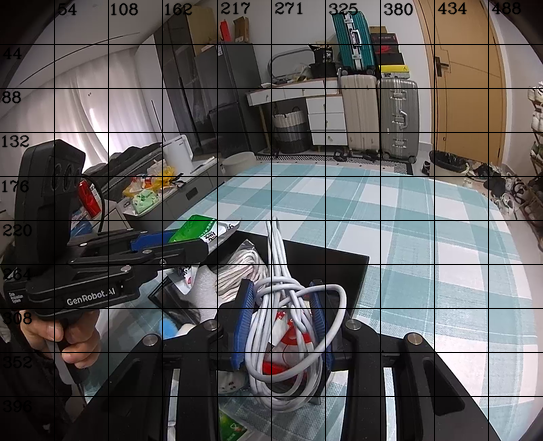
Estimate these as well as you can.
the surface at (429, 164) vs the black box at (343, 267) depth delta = 40.3 inches
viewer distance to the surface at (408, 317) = 7.0 inches
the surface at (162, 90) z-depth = 83.7 inches
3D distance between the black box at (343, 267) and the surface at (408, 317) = 3.9 inches
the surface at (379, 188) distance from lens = 15.2 inches
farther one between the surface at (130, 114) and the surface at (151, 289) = the surface at (130, 114)
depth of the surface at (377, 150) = 62.4 inches
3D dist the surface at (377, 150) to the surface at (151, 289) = 73.6 inches
